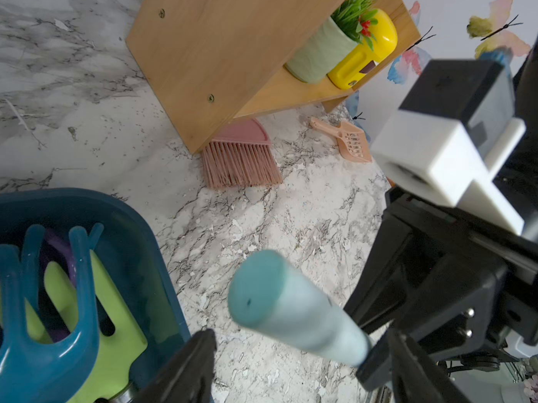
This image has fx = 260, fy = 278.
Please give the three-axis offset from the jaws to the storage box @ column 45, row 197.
0.162m to the left, 0.013m up, 0.085m forward
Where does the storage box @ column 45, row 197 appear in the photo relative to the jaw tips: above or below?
above
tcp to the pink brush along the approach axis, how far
0.283m
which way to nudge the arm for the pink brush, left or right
left
